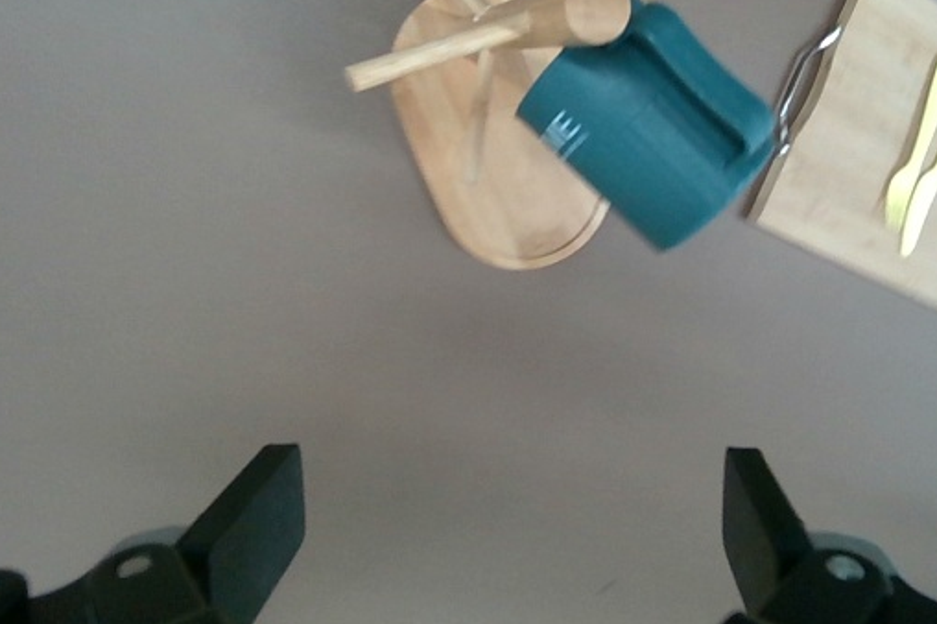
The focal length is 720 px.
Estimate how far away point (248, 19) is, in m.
0.47
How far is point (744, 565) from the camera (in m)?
0.13
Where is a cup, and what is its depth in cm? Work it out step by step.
Pixel: (655, 128)
Edge pixels: (590, 184), (715, 57)
Size in the image = √((715 − 590)² + (184 − 57)²) = 178 px
Physical size ≈ 8.0 cm
Depth = focal length × physical size / size in the image = 720 × 8.0 / 178 = 32.4 cm
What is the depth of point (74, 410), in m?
0.49
